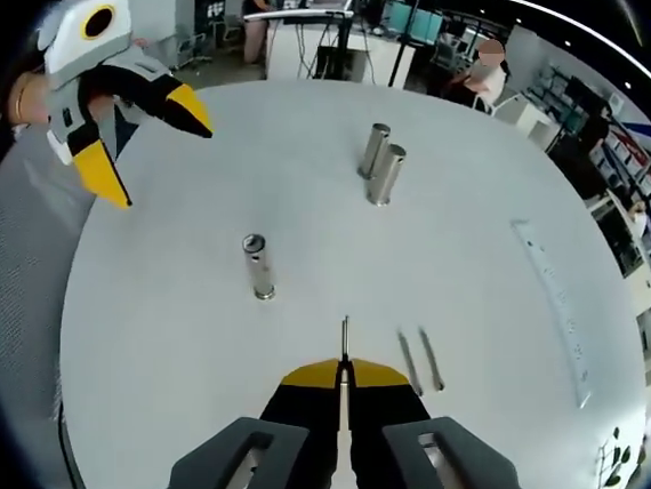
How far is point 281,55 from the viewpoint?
1411 mm

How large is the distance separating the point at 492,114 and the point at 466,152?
7.399 feet

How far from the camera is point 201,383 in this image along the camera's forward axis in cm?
13.4

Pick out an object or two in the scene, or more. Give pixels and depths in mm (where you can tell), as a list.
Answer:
- lone pin (257, 267): 139 mm
- thin cotter pin (345, 336)

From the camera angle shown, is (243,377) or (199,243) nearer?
(243,377)

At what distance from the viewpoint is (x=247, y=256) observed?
0.429ft

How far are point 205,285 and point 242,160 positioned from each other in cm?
15.8

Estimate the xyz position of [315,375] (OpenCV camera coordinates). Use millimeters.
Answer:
(-4, 55, 91)

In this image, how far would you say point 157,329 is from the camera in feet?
0.484

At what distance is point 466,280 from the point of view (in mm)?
210

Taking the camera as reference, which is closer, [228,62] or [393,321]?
[393,321]

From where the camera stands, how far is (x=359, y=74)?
1684 mm

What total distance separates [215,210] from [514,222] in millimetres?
391

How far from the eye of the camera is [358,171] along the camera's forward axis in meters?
0.274

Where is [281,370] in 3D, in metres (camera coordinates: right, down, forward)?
(-0.031, 0.087, 0.149)

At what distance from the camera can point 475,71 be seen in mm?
1579

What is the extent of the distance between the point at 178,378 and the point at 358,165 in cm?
28.5

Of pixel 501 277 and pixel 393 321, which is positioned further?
pixel 501 277
